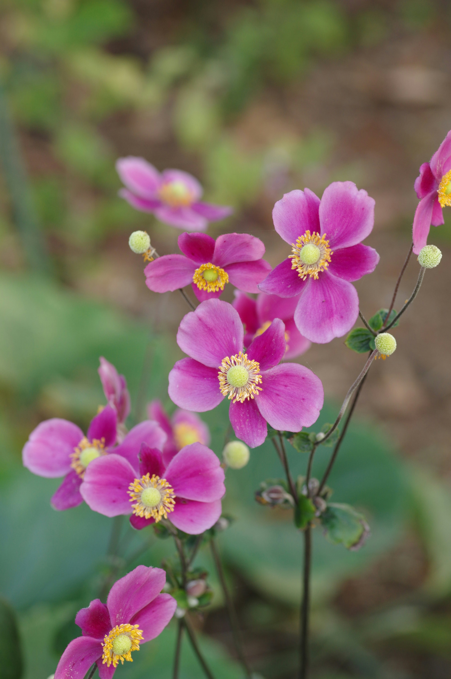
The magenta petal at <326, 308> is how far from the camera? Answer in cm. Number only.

34.4

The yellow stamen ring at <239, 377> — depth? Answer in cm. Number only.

34.0

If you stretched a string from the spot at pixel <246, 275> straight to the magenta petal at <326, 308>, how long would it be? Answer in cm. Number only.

3.7

